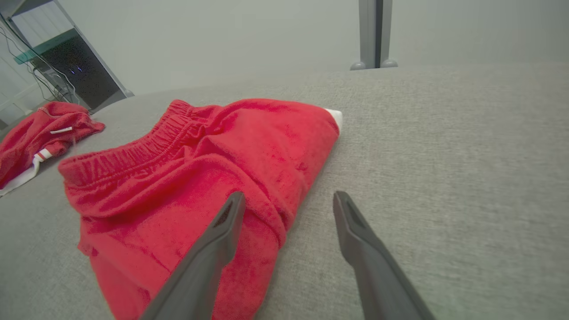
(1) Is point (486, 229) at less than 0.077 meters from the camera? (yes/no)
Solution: No.
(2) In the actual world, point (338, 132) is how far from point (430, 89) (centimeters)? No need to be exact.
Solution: 11 centimeters.
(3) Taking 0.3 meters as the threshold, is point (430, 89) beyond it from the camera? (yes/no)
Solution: No.
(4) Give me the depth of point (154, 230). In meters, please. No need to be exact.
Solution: 0.11 meters.
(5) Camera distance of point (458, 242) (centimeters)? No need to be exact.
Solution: 10 centimeters.
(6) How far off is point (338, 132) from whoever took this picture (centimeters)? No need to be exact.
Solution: 16 centimeters.
